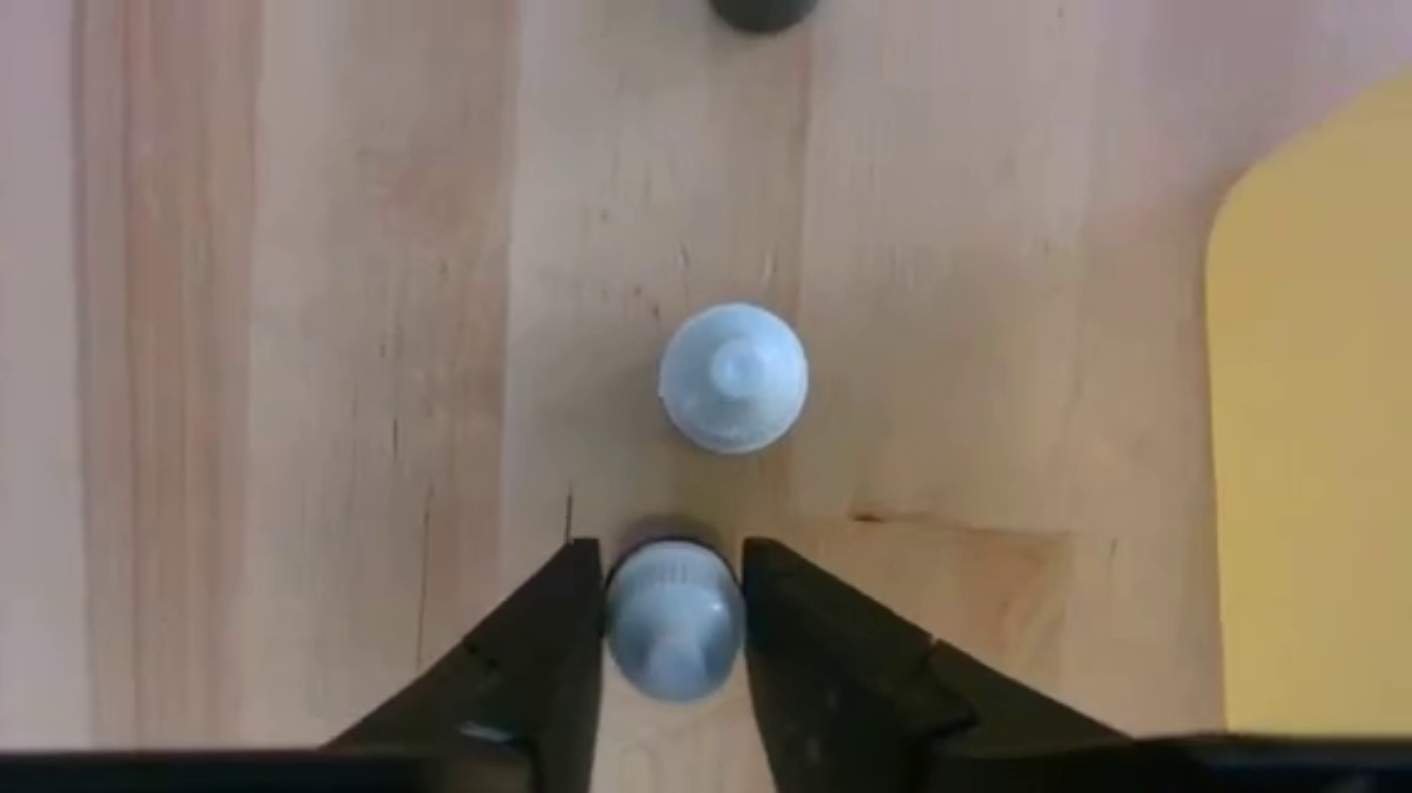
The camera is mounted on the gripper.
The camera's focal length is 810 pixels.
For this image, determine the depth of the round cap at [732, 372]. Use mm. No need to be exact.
Estimated at 87 millimetres.
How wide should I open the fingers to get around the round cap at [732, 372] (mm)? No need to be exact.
About 17 millimetres.
